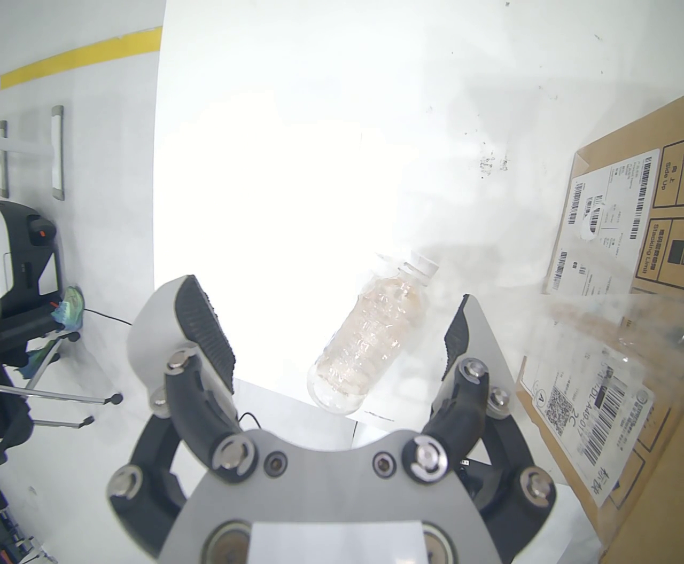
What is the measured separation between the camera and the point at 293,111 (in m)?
0.270

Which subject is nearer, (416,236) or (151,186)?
(416,236)

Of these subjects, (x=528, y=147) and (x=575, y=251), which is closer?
(x=575, y=251)

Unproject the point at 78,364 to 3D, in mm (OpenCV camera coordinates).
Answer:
(-1578, 495, 1484)

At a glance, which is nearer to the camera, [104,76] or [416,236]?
[416,236]

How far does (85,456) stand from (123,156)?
204.4cm

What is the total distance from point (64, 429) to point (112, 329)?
1133 mm

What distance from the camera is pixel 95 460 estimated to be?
1606 mm

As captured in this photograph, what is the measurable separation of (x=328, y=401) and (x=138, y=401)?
63.42 inches

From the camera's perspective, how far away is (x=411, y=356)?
285 mm

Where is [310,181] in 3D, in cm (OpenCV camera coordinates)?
(-2.4, -11.3, 28.0)

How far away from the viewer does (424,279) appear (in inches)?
10.22

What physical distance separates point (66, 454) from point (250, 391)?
1.922 meters

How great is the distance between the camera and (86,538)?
1920 millimetres

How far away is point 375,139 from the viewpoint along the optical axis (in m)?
0.252

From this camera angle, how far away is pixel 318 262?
295 millimetres

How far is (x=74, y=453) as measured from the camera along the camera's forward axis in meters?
1.684
